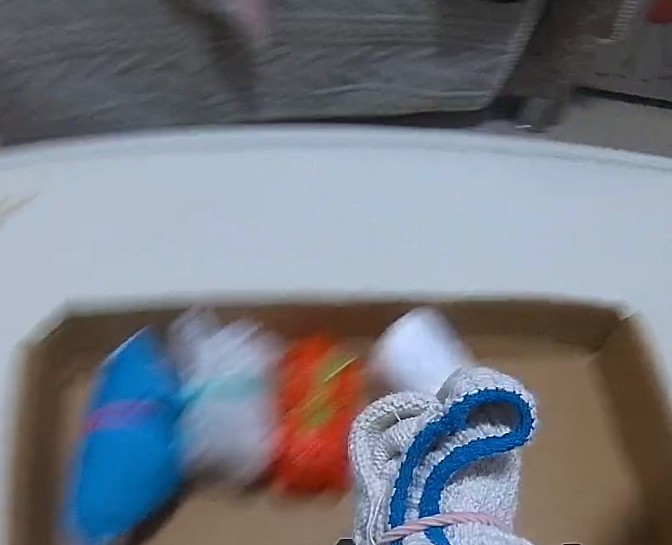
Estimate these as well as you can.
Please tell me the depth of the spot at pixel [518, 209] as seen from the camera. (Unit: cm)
43.4 centimeters
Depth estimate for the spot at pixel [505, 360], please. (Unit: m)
0.342 meters
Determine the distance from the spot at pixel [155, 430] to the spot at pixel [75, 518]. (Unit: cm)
5.0 centimeters
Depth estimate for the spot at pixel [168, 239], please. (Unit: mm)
382 millimeters
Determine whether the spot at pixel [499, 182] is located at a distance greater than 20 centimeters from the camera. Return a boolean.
True
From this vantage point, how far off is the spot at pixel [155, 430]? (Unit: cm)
25.8 centimeters
